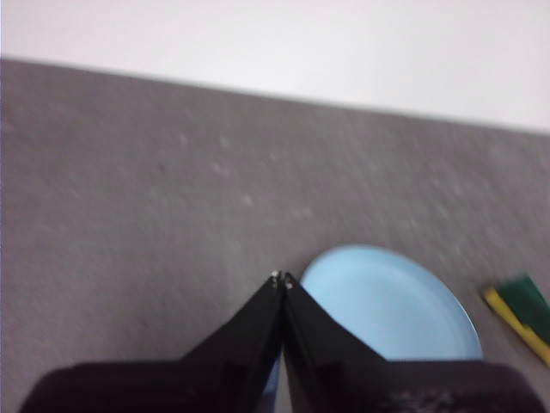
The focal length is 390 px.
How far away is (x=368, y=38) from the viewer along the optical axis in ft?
2.524

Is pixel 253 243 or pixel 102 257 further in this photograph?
pixel 253 243

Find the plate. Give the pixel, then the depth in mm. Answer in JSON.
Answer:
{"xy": [388, 305], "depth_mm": 455}

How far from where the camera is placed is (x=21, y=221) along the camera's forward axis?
42.7cm

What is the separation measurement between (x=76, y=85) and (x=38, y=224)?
330mm

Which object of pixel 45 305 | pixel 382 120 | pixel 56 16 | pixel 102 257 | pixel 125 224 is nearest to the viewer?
pixel 45 305

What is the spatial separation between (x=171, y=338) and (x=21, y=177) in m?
0.285

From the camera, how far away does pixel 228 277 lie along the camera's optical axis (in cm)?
43.8

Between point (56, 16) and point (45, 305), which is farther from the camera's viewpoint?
point (56, 16)

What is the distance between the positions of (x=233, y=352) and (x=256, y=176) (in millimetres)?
515

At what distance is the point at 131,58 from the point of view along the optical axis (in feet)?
2.348

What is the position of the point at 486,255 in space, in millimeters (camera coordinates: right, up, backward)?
(303, -72, -579)

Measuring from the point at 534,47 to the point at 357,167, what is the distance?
1.705 feet

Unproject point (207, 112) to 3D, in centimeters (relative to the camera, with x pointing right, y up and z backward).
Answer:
(-13.2, 16.9, -69.6)

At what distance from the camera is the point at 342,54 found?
2.570ft

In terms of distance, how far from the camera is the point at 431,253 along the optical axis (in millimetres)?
556

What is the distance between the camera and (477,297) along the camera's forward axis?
0.510 m

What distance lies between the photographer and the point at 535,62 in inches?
34.15
